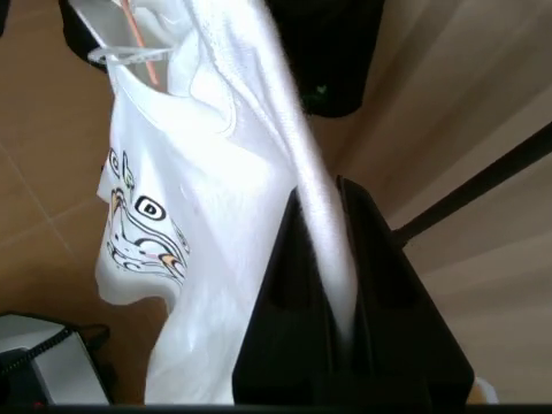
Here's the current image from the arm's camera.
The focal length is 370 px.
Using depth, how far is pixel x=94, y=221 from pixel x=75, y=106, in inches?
16.7 inches

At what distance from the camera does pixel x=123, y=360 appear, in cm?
105.1 centimetres

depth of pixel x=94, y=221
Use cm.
117.7 centimetres

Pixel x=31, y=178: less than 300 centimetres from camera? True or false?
true

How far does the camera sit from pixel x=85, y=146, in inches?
49.5 inches

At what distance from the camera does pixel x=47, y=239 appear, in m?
1.126 metres

